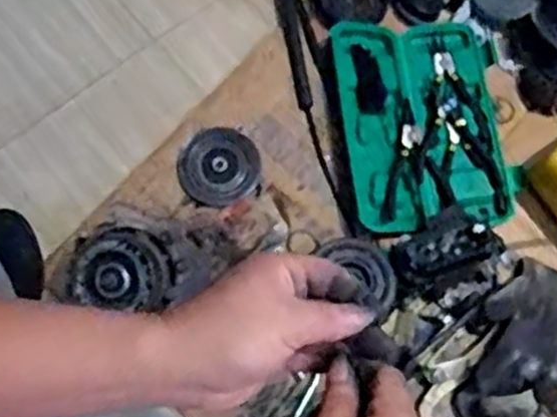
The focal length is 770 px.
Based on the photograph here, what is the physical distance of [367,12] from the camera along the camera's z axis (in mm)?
1066

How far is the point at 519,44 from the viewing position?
1.08 metres

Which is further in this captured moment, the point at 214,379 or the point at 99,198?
the point at 99,198

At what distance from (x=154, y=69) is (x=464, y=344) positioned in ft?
1.75

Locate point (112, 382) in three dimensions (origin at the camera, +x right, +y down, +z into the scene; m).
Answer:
(-0.087, 0.092, 0.401)

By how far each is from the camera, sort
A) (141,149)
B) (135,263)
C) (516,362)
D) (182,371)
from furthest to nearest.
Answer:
(141,149)
(516,362)
(135,263)
(182,371)

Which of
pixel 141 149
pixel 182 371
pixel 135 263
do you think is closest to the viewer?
pixel 182 371

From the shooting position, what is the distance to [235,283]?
0.41 metres

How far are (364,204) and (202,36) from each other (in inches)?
12.46

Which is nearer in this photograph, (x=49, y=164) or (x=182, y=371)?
(x=182, y=371)

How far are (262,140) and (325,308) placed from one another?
0.59 metres

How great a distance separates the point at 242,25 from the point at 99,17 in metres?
0.20

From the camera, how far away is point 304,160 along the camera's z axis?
1.02 metres

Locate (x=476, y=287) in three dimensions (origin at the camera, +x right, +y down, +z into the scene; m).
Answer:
(0.249, 0.099, 0.971)

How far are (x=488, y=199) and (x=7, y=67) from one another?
2.242ft

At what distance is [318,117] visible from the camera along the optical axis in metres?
1.04

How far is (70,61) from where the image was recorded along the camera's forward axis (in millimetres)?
1083

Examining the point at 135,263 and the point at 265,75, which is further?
the point at 265,75

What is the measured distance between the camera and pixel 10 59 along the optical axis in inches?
42.77

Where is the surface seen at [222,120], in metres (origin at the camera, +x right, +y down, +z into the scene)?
(-0.074, -0.115, 1.018)

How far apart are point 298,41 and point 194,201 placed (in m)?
0.27

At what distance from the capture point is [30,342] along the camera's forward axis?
0.41 m

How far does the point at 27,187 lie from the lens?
0.99 meters
